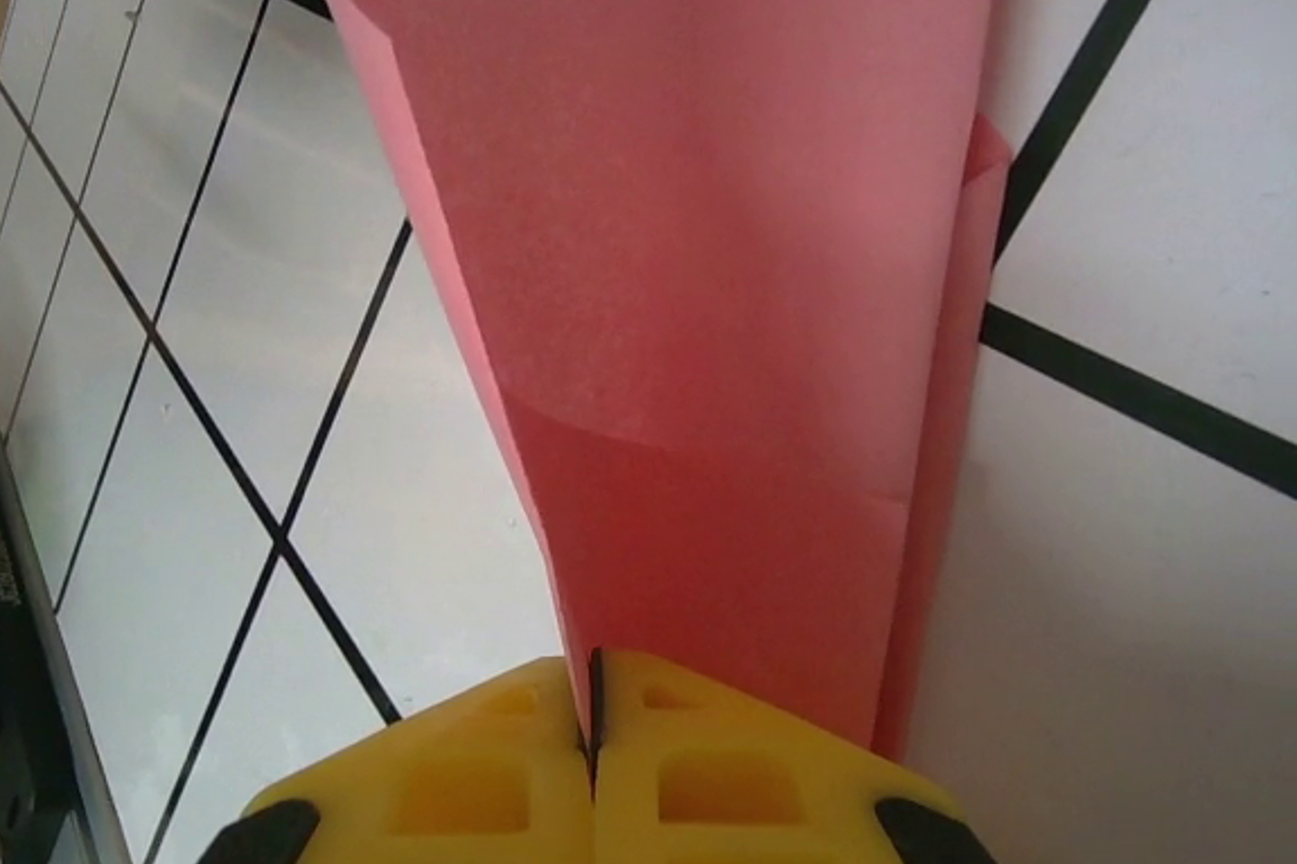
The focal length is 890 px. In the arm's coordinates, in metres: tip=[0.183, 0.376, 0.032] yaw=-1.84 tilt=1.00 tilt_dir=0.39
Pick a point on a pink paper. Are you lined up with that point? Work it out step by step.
Pink paper: pixel (668, 62)
Where the gripper would land if lowered vertically: (713, 692)
Offset right in the image ≈ 0.009 m, after correcting for the viewing angle (in raw pixels, the point is left of the landing spot)
Offset up in the image ≈ 0.076 m
Image right, in the arm's axes = (cos(yaw), sin(yaw)) = (cos(-1.84), sin(-1.84)) = (-0.266, -0.964)
Image up, in the arm's axes = (-sin(yaw), cos(yaw)) = (0.964, -0.266)
Move = offset right × image right + offset up × image up = 0.009 × (-0.266, -0.964) + 0.076 × (0.964, -0.266) = (0.071, -0.029) m
Target = tip + move = (0.183, 0.376) + (0.071, -0.029) = (0.254, 0.347) m
Length of the move = √(0.071² + (-0.029)²) = 0.077 m
Lined up (within 0.02 m)? 0.077 ≥ 0.02, so no
